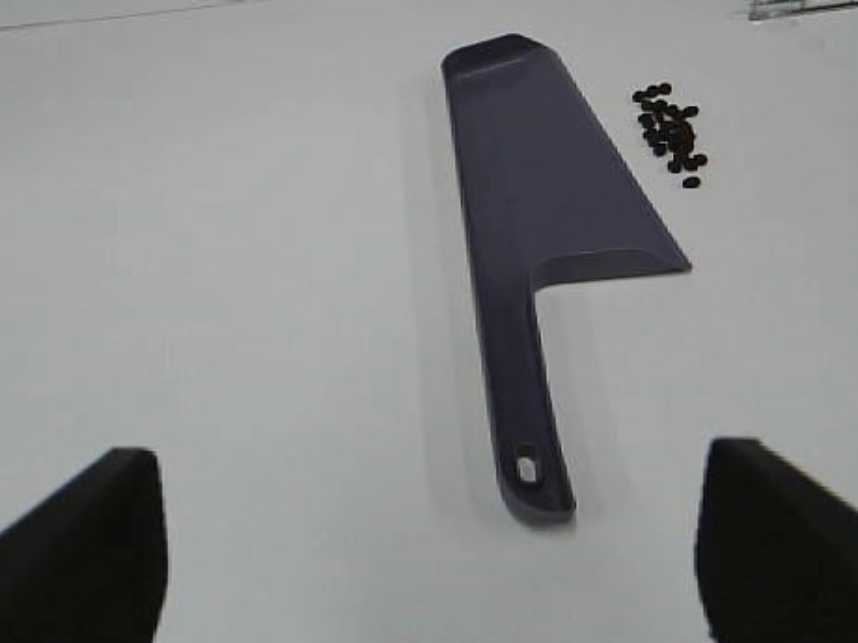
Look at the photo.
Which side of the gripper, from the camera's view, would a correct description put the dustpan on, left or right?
right

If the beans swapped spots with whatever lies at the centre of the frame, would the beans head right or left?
left

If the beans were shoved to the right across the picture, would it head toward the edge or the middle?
the edge

